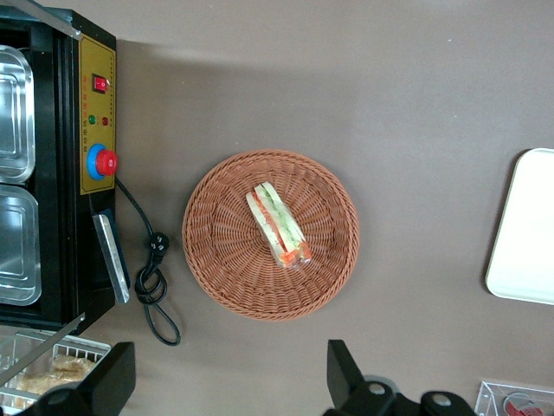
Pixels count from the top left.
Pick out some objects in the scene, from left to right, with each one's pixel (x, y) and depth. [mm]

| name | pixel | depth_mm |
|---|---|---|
| clear plastic lid | [17, 159] | 468 |
| clear plastic lid | [20, 278] | 505 |
| black toaster oven | [58, 159] | 467 |
| packaged bread | [65, 369] | 640 |
| round wicker tray | [226, 252] | 612 |
| wrapped sandwich | [289, 248] | 480 |
| white tray | [521, 264] | 588 |

